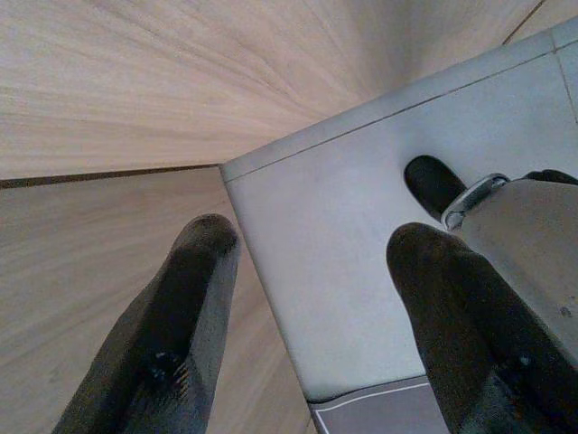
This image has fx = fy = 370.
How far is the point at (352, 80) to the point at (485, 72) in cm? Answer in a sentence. That's roughly 28.4 cm.
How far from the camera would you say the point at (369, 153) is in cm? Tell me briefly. About 63.9 cm from the camera.
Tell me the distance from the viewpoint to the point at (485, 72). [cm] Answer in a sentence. The camera is 56.7 cm from the point at (485, 72).
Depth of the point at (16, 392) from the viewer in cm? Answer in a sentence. I'd estimate 28.5 cm.
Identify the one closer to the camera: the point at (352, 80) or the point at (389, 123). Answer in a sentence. The point at (352, 80) is nearer.
